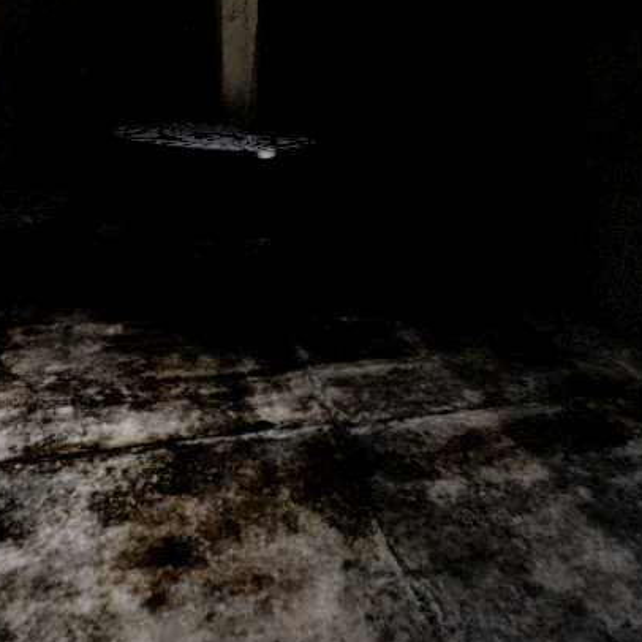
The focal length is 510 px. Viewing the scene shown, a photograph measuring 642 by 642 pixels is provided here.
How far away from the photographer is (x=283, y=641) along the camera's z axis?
7.88 feet

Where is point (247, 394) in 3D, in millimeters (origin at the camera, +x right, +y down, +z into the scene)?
(-645, 657, 4316)

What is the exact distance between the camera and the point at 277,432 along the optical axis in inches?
153

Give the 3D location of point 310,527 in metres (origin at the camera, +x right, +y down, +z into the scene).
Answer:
(-0.07, 1.30, 3.07)

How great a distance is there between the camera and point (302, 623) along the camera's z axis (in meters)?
2.49

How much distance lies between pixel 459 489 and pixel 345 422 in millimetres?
1026

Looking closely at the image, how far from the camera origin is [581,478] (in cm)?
371

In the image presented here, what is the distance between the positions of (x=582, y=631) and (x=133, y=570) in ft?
8.03

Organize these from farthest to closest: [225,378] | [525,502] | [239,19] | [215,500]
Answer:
1. [239,19]
2. [225,378]
3. [525,502]
4. [215,500]

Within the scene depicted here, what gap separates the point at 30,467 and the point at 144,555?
1160mm

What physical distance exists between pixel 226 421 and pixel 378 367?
1.66 metres

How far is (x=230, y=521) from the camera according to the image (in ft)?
10.0

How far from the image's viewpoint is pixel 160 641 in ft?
7.69

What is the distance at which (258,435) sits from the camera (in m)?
3.83

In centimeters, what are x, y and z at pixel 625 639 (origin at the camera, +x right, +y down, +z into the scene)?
(160, 169, 258)

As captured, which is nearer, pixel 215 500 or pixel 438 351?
pixel 215 500

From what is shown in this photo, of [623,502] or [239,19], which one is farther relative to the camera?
[239,19]

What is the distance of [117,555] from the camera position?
2756 millimetres

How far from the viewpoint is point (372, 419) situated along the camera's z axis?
4.14 m

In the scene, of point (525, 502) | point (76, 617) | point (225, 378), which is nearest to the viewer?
point (76, 617)

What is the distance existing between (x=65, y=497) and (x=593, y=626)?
125 inches

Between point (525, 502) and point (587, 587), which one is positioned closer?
point (587, 587)

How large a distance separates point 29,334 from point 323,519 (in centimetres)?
359
